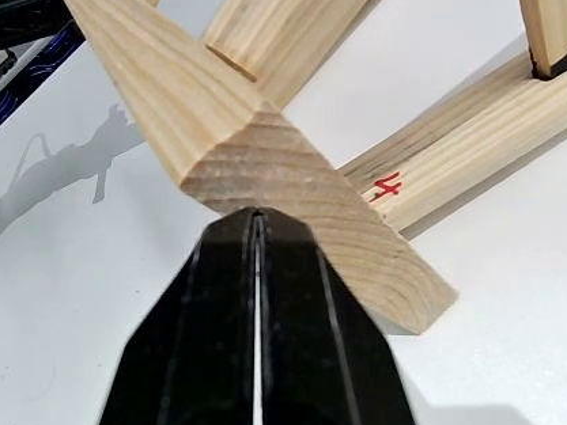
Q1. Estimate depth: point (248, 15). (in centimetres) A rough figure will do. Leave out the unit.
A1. 11

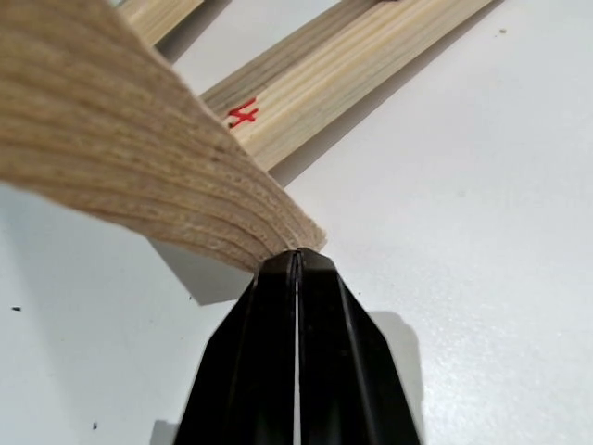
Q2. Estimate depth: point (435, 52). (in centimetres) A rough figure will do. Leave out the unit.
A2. 13

